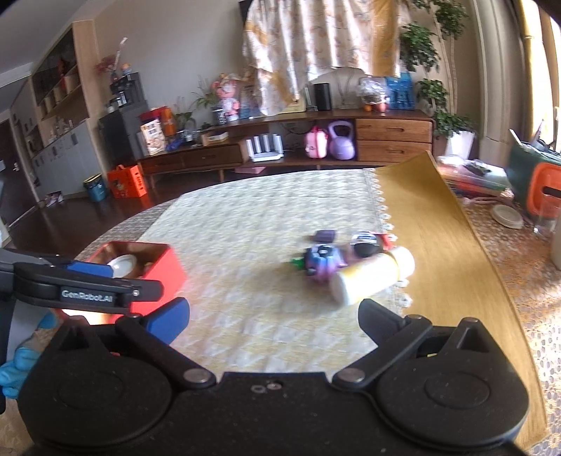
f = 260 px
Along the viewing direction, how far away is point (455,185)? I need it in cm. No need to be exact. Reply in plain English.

The depth of point (455,185) is 48 centimeters.

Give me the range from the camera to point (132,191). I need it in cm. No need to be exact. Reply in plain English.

The z-distance from the camera to point (132,191) is 226 centimeters.

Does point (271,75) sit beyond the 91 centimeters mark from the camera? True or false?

true

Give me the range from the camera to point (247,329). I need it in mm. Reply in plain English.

The range from the camera to point (247,329) is 305 millimeters.

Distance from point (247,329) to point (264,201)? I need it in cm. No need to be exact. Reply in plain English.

Point (264,201) and point (247,329) are 35 centimeters apart.

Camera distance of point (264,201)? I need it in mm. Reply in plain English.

Relative to the camera, point (264,201) sits at a depth of 590 millimeters.

